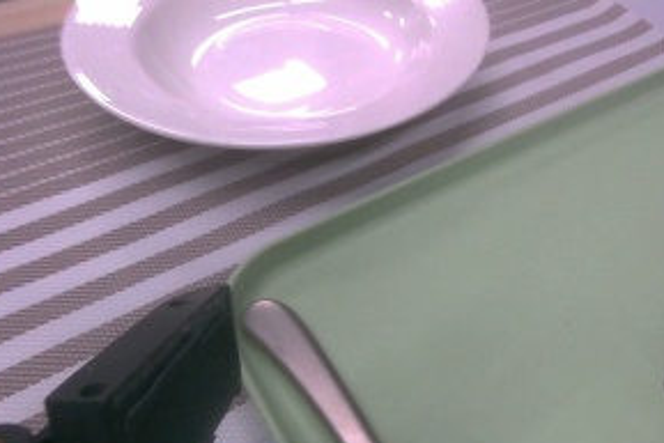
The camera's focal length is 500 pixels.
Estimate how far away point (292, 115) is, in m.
0.248
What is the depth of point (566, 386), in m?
0.179
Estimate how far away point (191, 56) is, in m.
0.274
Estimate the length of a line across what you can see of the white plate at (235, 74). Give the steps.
Actual size ≈ 17.9 cm
Edge pixels: (72, 74), (469, 74)
Size in pixels = 469 − 72 = 397 px
